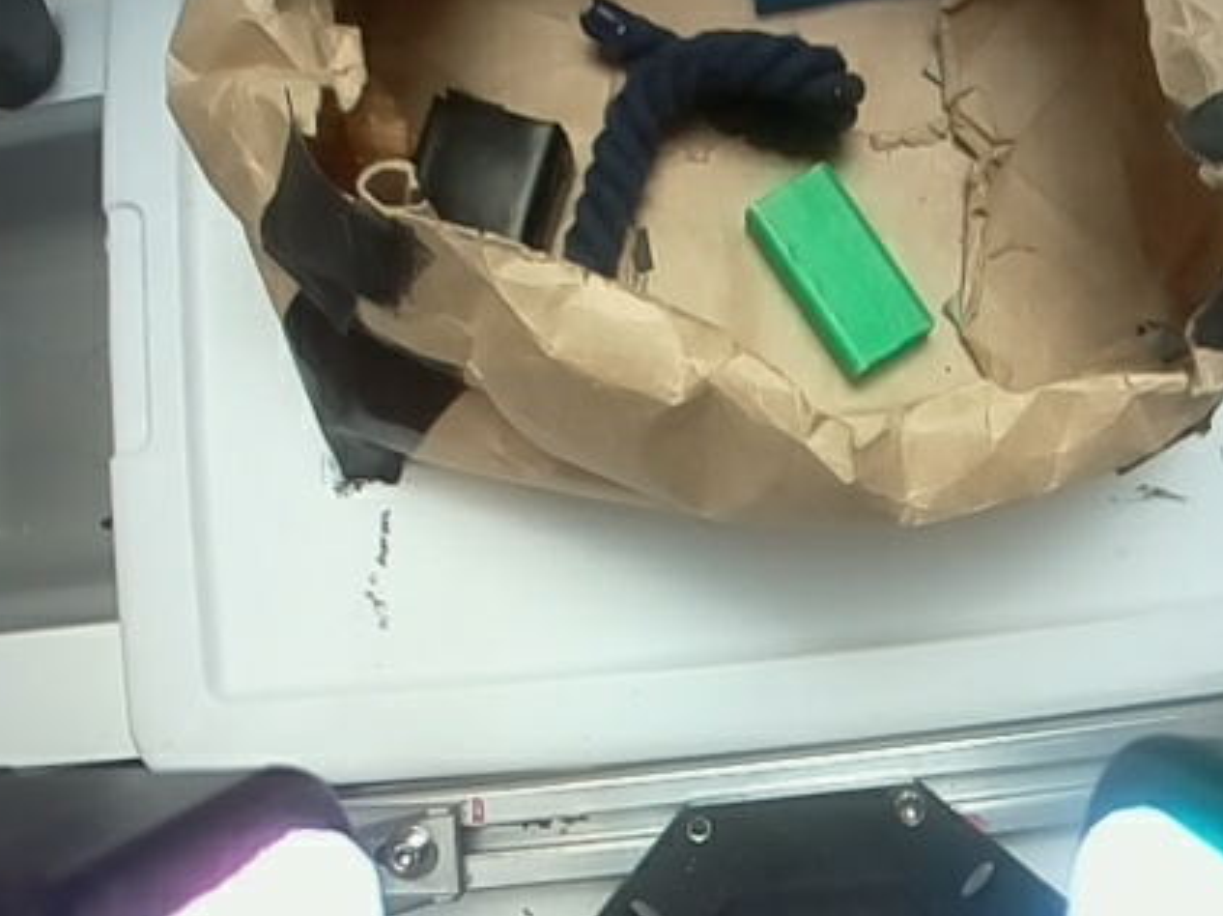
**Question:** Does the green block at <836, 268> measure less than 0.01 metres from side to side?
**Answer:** No

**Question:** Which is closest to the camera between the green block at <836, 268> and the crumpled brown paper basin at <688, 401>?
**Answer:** The crumpled brown paper basin

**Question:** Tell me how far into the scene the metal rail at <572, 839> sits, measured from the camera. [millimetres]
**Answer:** 288 millimetres

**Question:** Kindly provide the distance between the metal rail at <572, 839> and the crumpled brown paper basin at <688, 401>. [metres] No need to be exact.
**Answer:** 0.17 metres

